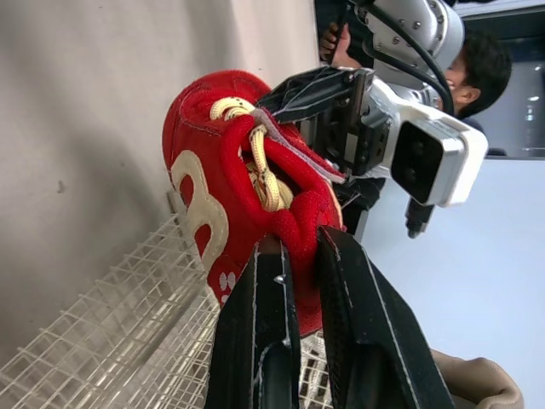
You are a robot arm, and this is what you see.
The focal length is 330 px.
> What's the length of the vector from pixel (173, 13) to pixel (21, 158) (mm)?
It comes to 172 mm.
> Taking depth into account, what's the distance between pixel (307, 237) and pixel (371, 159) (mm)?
About 136 mm.
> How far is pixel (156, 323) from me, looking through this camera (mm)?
About 287 mm from the camera.
